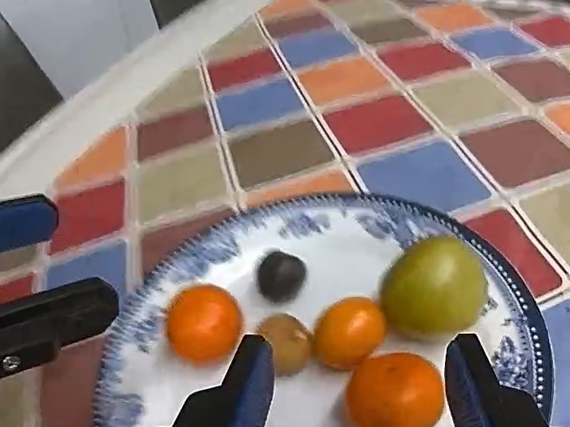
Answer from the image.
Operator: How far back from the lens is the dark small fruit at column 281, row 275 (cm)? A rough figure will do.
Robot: 25cm.
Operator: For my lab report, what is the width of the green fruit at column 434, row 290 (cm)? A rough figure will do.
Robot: 5cm.
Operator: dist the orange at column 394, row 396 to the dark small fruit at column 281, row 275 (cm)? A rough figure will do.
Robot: 9cm.
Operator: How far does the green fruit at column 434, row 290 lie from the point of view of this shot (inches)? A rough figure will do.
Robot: 8in.
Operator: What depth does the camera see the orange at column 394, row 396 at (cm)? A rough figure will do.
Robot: 18cm.
